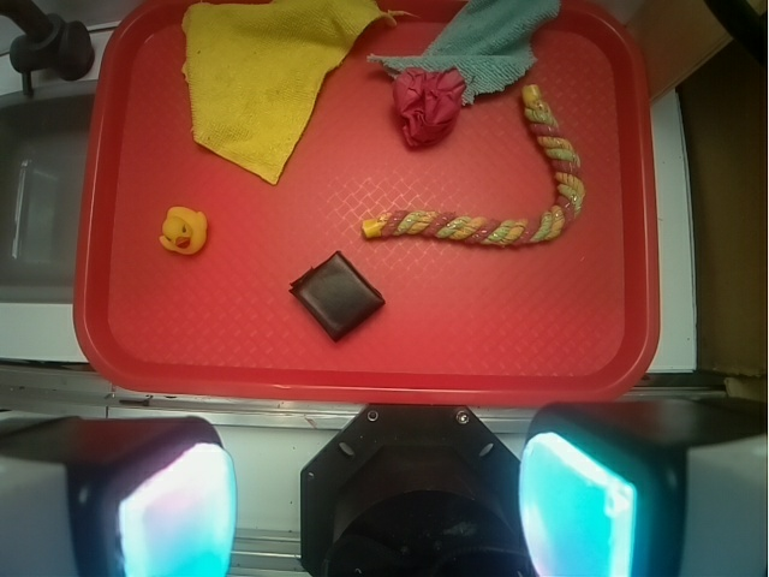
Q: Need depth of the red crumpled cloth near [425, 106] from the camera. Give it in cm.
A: 26
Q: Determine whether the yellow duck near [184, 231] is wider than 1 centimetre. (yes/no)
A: Yes
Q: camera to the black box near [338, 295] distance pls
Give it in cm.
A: 26
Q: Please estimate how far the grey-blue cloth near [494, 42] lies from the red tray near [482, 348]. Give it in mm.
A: 225
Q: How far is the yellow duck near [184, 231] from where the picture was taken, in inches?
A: 10
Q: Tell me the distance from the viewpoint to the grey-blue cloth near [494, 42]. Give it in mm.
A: 283
